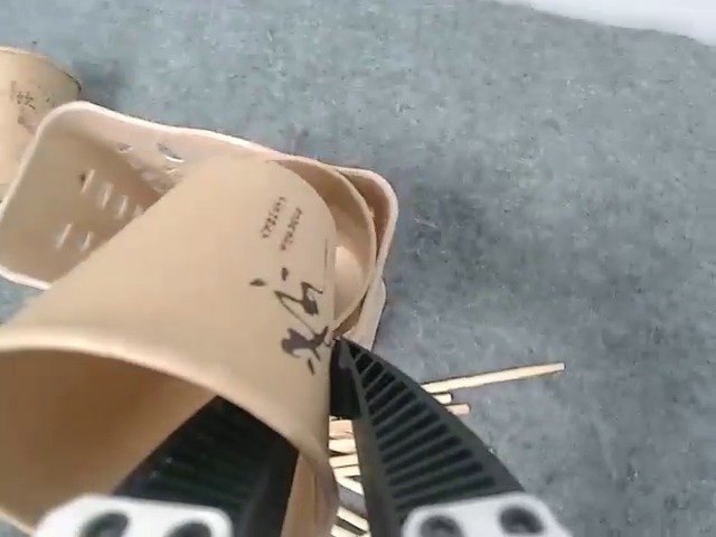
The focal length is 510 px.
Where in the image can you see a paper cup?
[169,324]

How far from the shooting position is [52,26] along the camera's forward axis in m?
0.427

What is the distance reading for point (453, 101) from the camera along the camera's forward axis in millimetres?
379

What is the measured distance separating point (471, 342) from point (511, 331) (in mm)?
27

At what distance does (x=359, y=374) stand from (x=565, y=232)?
27.3 centimetres

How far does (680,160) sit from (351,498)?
0.311m

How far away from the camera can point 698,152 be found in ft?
1.140

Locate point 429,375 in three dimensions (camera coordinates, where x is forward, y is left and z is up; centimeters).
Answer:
(32.5, -4.8, -7.2)

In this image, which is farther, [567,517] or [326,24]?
[326,24]

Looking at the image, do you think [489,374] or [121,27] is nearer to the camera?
[489,374]

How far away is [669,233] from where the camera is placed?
0.333 m

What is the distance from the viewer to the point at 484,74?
15.03 inches

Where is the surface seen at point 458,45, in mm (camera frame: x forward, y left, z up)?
(390, -79, 166)

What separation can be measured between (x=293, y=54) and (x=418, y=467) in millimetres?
379

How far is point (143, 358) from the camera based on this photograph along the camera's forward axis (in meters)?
0.081

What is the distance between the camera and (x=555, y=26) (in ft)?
1.251

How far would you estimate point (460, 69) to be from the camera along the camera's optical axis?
38.5 cm
